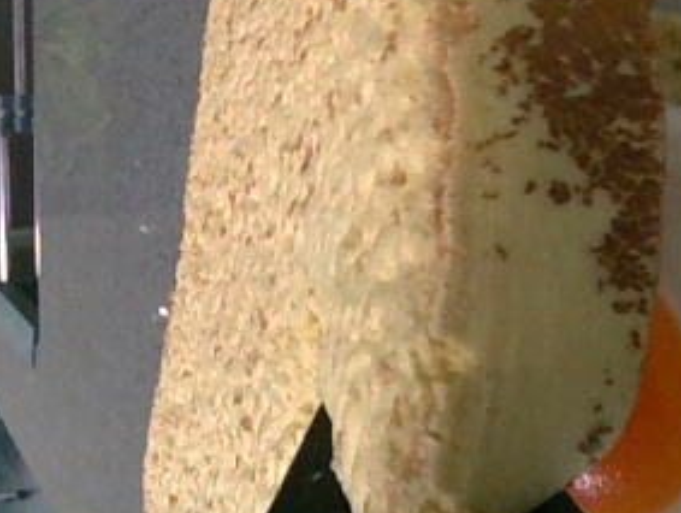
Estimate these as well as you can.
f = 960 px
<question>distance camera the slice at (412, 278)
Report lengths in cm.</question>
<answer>Roughly 7.2 cm</answer>
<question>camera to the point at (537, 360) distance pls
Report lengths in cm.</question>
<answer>Roughly 7.0 cm</answer>
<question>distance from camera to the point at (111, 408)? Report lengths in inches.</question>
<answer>Roughly 21.8 in</answer>
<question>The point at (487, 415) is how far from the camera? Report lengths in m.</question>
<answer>Roughly 0.070 m</answer>
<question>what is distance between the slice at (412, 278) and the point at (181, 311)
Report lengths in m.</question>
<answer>Roughly 0.110 m</answer>
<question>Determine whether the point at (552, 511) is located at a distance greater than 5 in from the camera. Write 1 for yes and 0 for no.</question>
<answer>0</answer>
